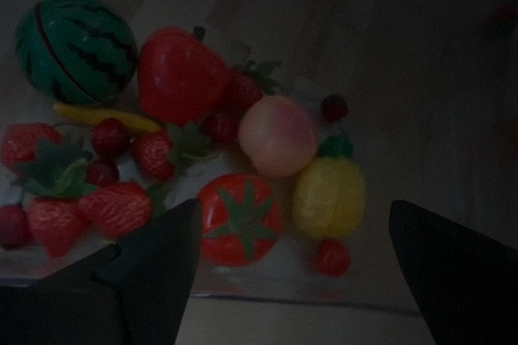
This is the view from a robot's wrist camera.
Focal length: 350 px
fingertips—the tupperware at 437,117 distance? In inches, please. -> 11.0 in
